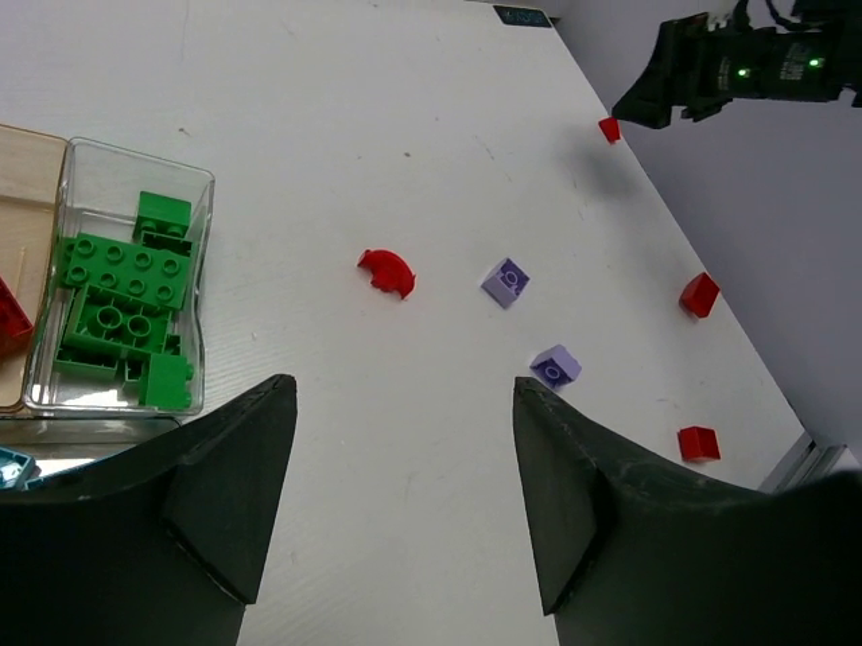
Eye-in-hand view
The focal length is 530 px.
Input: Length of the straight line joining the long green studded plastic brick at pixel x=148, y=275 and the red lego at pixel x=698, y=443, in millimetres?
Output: 519
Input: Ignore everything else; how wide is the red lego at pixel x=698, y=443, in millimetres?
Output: 38
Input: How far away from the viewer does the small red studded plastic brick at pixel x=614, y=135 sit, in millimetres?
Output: 720
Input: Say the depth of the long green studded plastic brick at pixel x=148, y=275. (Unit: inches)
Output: 12.4
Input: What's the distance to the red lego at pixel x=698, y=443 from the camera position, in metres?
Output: 0.535
